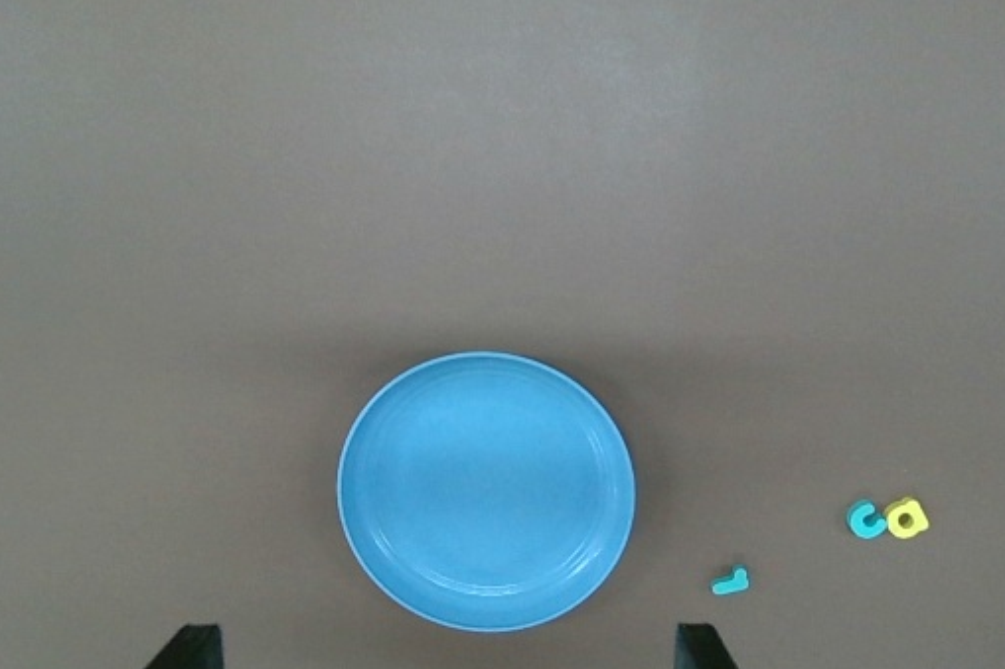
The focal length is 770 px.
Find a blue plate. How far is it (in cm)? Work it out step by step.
Position in the image: (486, 472)
Edges: (338, 492), (634, 492)
Size in pixels = 634 - 338 = 296 px
Physical size ≈ 19.7 cm
Distance from the camera = focal length × physical size / size in pixels = 770 × 19.7 / 296 = 51.2 cm
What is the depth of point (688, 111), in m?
0.475
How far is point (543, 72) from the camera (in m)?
0.475
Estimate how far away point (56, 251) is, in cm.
51.3
